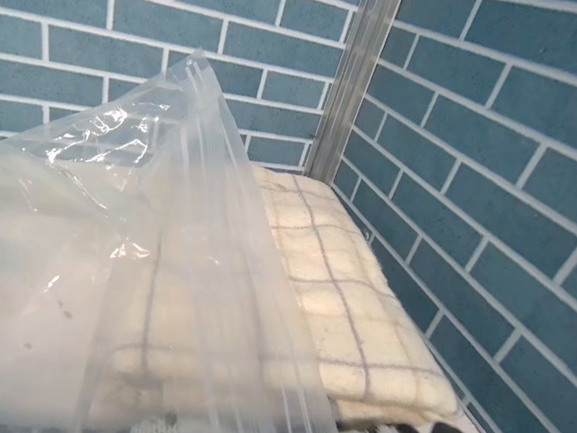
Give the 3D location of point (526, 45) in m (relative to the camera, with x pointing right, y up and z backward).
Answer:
(0.194, 0.133, -0.363)

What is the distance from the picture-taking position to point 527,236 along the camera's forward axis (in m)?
0.35

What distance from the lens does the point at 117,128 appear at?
431mm

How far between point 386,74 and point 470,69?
0.11m

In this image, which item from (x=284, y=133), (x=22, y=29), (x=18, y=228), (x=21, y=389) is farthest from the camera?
(x=284, y=133)

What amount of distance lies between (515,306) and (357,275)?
0.14m

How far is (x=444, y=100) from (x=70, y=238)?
0.39m

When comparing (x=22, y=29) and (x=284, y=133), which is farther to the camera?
(x=284, y=133)

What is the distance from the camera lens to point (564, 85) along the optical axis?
13.26 inches

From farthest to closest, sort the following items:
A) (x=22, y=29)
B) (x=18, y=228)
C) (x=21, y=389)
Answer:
(x=22, y=29) > (x=18, y=228) > (x=21, y=389)

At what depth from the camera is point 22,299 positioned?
247mm

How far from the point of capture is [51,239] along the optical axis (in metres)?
0.30

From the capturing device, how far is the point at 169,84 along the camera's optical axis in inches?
16.65

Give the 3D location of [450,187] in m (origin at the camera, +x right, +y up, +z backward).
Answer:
(0.157, 0.026, -0.420)

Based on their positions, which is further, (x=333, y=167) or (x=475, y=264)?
(x=333, y=167)

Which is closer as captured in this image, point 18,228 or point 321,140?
point 18,228

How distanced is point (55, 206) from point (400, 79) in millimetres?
401

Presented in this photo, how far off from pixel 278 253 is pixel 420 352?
0.12m

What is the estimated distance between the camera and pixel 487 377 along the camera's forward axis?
1.234 feet

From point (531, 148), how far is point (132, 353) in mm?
341

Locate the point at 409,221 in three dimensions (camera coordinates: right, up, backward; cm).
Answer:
(13.0, -0.6, -46.2)

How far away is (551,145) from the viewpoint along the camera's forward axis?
13.39 inches

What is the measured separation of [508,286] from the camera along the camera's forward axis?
0.36 m
